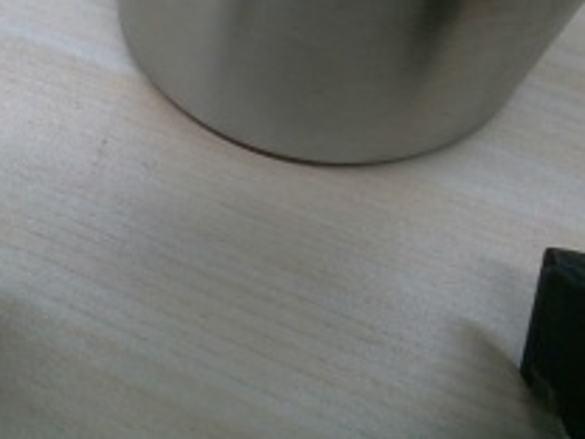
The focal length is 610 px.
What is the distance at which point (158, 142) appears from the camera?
0.114 meters

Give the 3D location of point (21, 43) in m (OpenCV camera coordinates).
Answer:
(-0.056, -0.037, 0.119)

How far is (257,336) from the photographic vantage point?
0.100 m

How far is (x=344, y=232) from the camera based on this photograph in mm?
112

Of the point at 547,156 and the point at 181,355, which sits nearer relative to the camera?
the point at 181,355

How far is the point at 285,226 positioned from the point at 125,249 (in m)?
0.028

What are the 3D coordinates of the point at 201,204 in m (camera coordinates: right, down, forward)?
(-0.017, -0.003, 0.109)

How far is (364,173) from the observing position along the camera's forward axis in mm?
118

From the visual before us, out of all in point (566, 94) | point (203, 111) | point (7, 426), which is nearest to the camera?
point (7, 426)

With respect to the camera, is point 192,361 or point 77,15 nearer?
point 192,361

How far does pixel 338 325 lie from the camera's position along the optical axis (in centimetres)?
10.3

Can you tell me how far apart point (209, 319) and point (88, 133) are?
43 millimetres

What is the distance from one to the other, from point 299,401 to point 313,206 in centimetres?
3.5

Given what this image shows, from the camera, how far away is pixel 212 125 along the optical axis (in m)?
0.113

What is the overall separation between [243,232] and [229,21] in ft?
0.119

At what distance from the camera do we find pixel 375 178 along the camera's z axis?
118 mm

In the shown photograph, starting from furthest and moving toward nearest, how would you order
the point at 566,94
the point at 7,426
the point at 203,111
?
the point at 566,94
the point at 203,111
the point at 7,426

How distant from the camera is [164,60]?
108 mm

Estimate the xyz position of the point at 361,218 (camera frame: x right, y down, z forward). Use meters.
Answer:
(0.012, 0.000, 0.114)

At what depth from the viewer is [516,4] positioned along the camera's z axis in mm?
91

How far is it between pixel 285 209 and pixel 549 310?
44mm

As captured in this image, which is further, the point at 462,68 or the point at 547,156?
the point at 547,156

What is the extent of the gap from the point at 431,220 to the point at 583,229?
0.027 m
